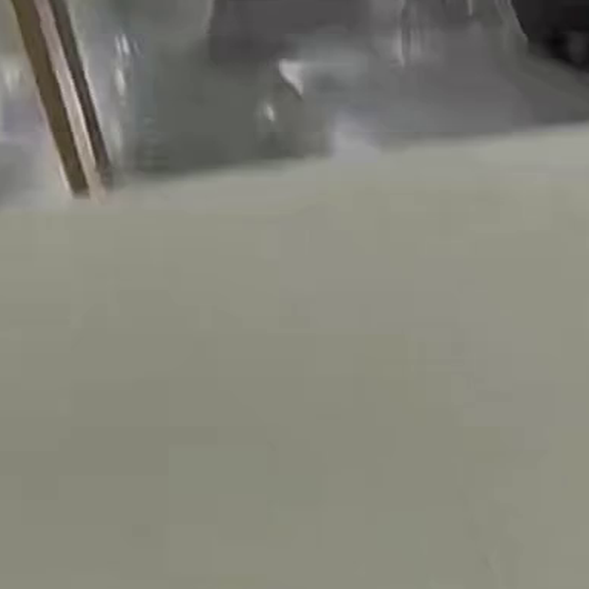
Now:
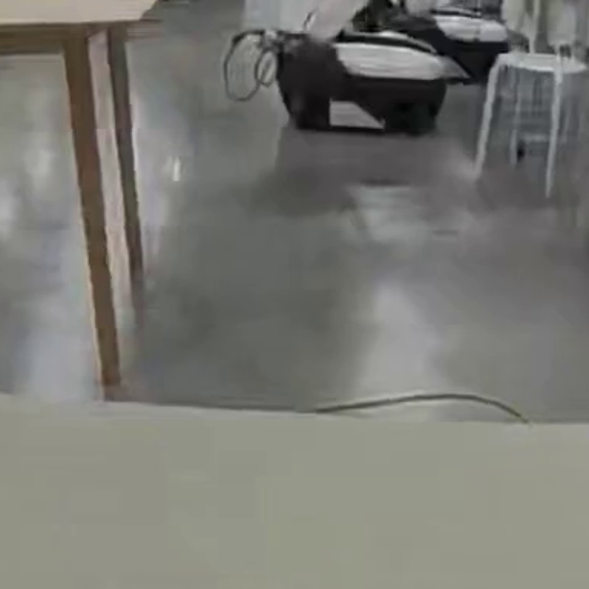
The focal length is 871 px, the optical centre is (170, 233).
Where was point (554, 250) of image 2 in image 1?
[486, 61]
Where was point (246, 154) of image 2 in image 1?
[181, 25]
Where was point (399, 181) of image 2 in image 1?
[330, 24]
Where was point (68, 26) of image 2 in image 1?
out of view
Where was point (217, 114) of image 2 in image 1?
out of view
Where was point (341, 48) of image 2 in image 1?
out of view
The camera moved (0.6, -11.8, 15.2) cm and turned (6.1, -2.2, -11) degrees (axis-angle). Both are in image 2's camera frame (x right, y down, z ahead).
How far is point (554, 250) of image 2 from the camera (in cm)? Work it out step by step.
In image 1: (486, 61)
Lens distortion: too large to triangulate
Depth ≈ 238.1 cm
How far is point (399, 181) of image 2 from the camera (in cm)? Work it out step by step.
In image 1: (330, 24)
Lens distortion: too large to triangulate
Depth ≈ 299.6 cm
